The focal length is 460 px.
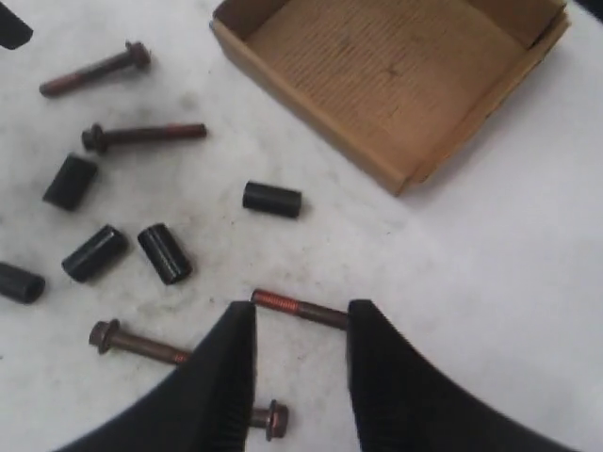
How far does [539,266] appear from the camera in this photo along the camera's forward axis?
273mm

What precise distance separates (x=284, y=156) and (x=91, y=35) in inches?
6.34

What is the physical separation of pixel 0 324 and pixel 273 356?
160 mm

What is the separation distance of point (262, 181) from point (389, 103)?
3.85 inches

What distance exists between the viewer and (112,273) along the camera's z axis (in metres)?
0.28

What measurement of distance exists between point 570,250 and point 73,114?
32.2 cm

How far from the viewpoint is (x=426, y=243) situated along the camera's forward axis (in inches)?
10.92

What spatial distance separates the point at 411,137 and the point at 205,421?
254mm

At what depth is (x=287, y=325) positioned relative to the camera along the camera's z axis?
26.6 centimetres

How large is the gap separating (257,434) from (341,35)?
0.25 metres

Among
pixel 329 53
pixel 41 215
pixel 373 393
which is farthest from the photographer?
pixel 329 53

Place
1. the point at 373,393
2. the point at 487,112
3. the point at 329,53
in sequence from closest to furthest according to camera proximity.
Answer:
1. the point at 373,393
2. the point at 487,112
3. the point at 329,53

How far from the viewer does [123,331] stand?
261 millimetres

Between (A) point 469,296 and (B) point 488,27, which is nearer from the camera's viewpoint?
(A) point 469,296

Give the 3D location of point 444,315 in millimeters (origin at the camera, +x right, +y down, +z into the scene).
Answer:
(82, 64, 266)

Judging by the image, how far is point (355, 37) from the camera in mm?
316

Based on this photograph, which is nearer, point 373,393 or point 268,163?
point 373,393

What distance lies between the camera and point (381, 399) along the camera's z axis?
3.30 inches

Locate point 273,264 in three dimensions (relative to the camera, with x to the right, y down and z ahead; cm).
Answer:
(-1.7, 3.6, 27.5)

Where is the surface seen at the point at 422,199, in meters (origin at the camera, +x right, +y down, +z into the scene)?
(0.074, -0.003, 0.285)

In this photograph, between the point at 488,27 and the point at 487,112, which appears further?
the point at 488,27

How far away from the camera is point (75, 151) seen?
29.7 centimetres

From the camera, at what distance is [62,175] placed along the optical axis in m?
0.28
